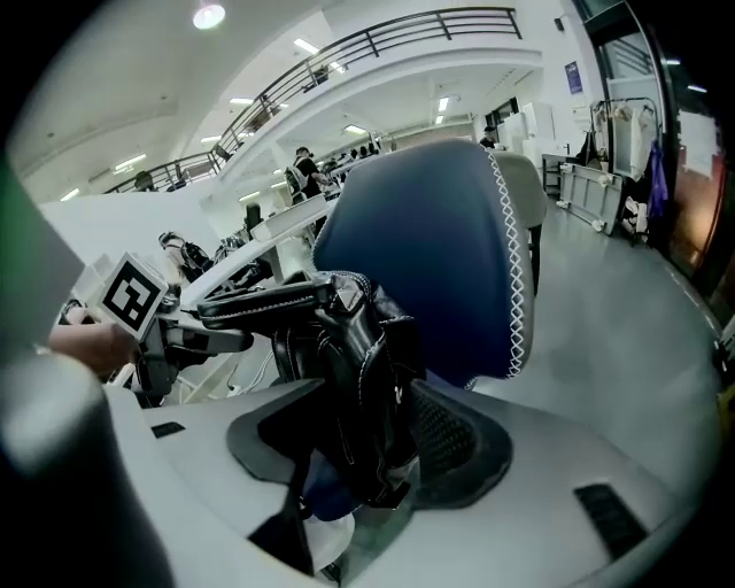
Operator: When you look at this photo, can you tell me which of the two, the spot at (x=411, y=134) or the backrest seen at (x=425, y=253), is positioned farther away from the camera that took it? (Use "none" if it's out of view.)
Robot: the spot at (x=411, y=134)
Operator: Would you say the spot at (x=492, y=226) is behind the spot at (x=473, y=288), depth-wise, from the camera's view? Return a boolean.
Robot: false
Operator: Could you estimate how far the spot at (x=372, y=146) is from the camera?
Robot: 277.2 cm
